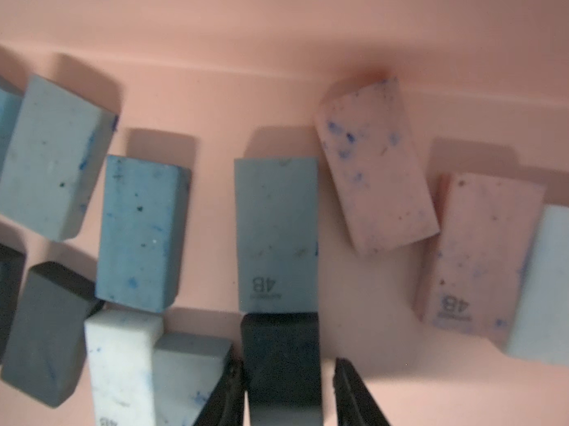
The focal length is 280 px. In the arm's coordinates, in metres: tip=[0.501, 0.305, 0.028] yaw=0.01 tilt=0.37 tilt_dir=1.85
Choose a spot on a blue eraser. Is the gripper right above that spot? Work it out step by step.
Blue eraser: pixel (146, 188)
Going straight down, the gripper lands at: (283, 370)
Error right in the picture ≈ -0.041 m
Error up in the picture ≈ 0.058 m
Picture right, in the arm's axes = (cos(yaw), sin(yaw)) = (cos(0.01), sin(0.01)) = (1.000, 0.010)
Picture up, in the arm's axes = (-sin(yaw), cos(yaw)) = (-0.010, 1.000)
Move = error right × picture right + error up × picture up = -0.041 × (1.000, 0.010) + 0.058 × (-0.010, 1.000) = (-0.042, 0.058) m
Target = tip + move = (0.501, 0.305) + (-0.042, 0.058) = (0.459, 0.363) m
Length of the move = √((-0.042)² + 0.058²) = 0.072 m
Lined up (within 0.02 m)? 0.072 ≥ 0.02, so no
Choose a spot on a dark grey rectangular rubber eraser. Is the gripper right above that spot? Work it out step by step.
Dark grey rectangular rubber eraser: pixel (46, 348)
Going straight down, the gripper lands at: (283, 370)
Error right in the picture ≈ -0.084 m
Error up in the picture ≈ 0.006 m
Picture right, in the arm's axes = (cos(yaw), sin(yaw)) = (cos(0.01), sin(0.01)) = (1.000, 0.010)
Picture up, in the arm's axes = (-sin(yaw), cos(yaw)) = (-0.010, 1.000)
Move = error right × picture right + error up × picture up = -0.084 × (1.000, 0.010) + 0.006 × (-0.010, 1.000) = (-0.084, 0.005) m
Target = tip + move = (0.501, 0.305) + (-0.084, 0.005) = (0.417, 0.310) m
Length of the move = √((-0.084)² + 0.005²) = 0.084 m
Lined up (within 0.02 m)? 0.084 ≥ 0.02, so no
